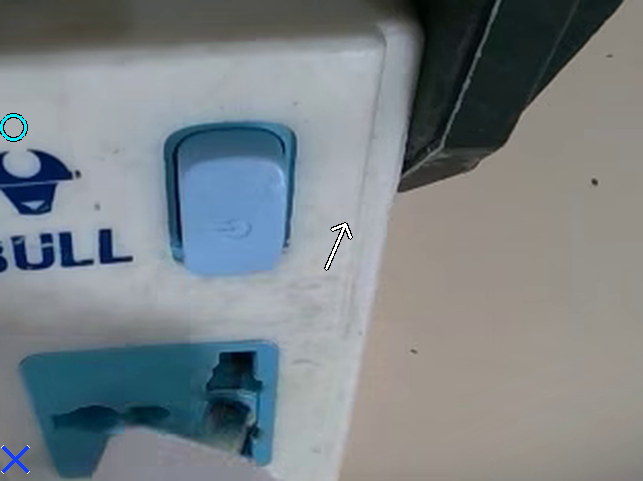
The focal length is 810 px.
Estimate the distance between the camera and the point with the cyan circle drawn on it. approximately 7.0 cm
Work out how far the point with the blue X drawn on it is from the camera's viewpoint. approximately 11.1 cm
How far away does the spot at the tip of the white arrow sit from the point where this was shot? approximately 8.6 cm
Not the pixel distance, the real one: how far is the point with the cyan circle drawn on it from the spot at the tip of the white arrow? approximately 3.5 cm
